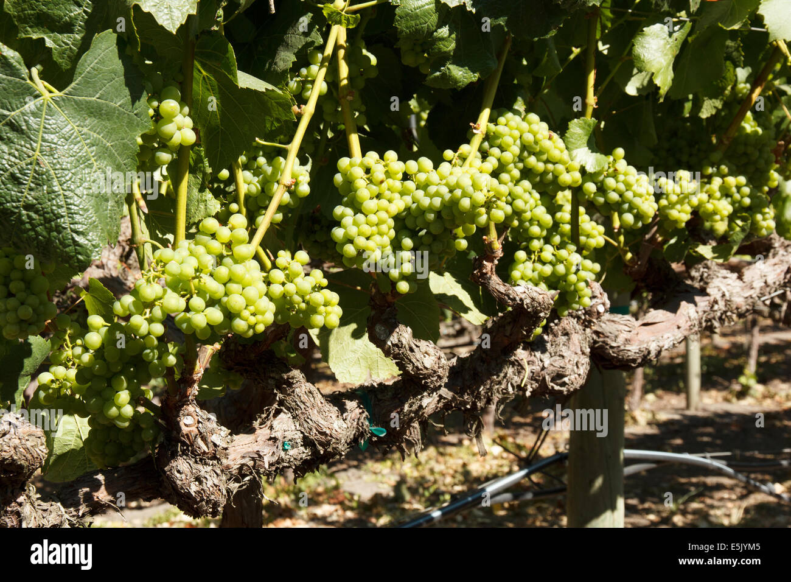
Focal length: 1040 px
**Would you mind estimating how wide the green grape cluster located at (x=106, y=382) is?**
9.9 cm

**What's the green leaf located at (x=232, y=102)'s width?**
8.3 cm

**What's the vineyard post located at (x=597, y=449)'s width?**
6.4 cm

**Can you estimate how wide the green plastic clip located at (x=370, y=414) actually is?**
1.6 cm

